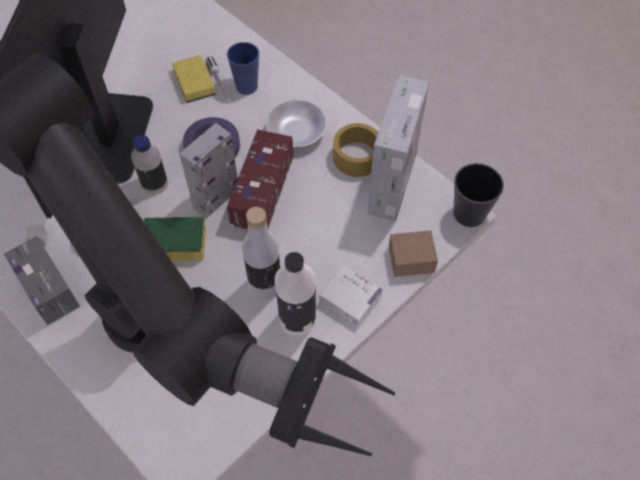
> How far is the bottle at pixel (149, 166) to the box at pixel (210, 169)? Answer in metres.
About 0.13 meters apart.
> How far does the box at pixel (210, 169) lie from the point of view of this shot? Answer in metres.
About 1.36 meters.
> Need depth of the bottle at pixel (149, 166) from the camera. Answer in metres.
1.40 meters from the camera.
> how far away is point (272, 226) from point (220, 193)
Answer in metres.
approx 0.12 meters
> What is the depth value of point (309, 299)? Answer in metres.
Maybe 1.23 meters.
